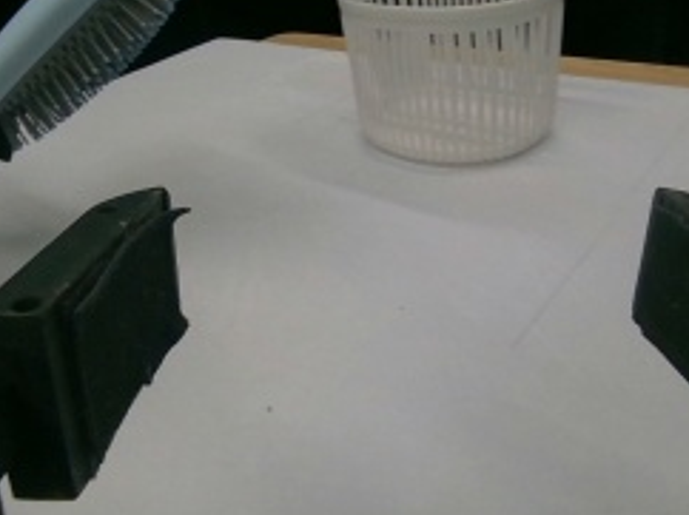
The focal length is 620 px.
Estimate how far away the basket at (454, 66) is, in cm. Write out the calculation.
True span ≈ 12.0 cm
Opposite edges: (348, 47), (561, 9)
Span in pixels = sqrt((561 - 348)^2 + (47 - 9)^2) = 216 px
Distance = focal length * true span / span in pixels = 620 * 12.0 / 216 = 34.4 cm
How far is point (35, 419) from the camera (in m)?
0.067
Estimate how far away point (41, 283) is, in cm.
6.9
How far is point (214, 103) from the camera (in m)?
0.514
